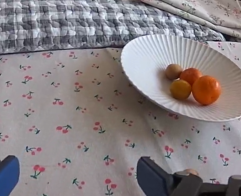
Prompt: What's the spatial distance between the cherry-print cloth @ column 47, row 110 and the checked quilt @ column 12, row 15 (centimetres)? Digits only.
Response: 20.0

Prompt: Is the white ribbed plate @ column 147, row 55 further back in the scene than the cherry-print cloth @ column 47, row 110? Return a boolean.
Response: true

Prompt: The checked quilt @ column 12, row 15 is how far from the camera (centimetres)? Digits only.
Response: 39.9

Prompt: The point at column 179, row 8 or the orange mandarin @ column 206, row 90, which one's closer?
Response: orange mandarin @ column 206, row 90

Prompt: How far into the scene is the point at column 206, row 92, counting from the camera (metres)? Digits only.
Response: 0.343

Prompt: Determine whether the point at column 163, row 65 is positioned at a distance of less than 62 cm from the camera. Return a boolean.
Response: true

